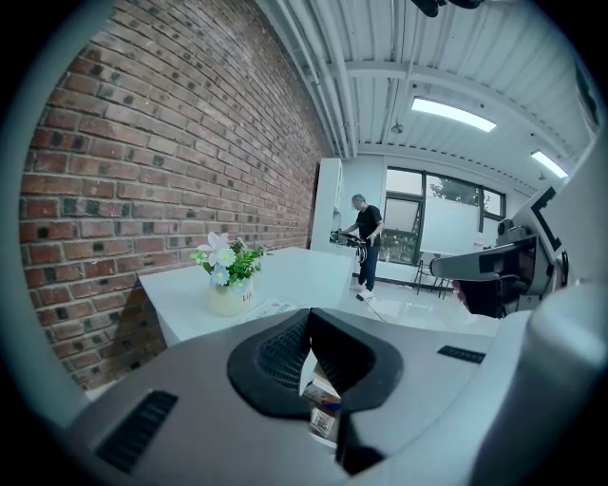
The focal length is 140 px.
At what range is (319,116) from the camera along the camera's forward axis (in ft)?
5.21

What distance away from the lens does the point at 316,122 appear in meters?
1.55

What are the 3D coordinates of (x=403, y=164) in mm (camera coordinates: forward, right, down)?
(2514, 2078, -1641)

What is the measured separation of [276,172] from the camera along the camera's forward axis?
1.01 meters

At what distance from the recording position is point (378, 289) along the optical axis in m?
2.31

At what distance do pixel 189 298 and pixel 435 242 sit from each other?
3.86 meters

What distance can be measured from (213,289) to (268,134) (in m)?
0.99

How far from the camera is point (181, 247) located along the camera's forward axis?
18.77 inches

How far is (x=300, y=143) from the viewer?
1.27m

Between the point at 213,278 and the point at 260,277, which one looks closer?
the point at 213,278

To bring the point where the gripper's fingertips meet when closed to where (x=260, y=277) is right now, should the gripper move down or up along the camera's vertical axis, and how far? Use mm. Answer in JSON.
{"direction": "down", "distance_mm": 93}

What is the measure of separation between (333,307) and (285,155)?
1150mm

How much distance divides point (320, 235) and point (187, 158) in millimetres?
1562

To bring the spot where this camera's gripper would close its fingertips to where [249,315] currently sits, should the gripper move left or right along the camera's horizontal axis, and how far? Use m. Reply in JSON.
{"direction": "left", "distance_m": 0.113}

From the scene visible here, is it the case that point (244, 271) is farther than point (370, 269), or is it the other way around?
point (370, 269)

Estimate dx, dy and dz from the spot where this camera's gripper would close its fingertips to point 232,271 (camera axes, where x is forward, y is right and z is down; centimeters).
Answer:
(17.0, -16.2, 1.1)

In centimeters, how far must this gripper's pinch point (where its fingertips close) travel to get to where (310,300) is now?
34.8

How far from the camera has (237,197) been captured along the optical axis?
0.72m

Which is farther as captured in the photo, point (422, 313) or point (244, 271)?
point (422, 313)

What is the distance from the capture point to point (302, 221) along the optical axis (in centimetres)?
164.4

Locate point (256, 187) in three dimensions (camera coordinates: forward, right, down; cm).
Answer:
(84.2, -31.0, -33.8)

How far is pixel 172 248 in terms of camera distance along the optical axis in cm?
43.9

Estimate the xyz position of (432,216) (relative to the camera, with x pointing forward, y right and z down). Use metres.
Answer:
(2.527, 2.772, -0.537)

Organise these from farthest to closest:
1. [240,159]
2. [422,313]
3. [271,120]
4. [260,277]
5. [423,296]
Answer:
[423,296], [422,313], [271,120], [240,159], [260,277]

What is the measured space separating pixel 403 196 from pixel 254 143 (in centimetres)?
317.3

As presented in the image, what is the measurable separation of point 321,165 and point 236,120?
1.35 metres

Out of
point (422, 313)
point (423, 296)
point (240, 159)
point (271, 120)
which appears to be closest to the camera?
point (240, 159)
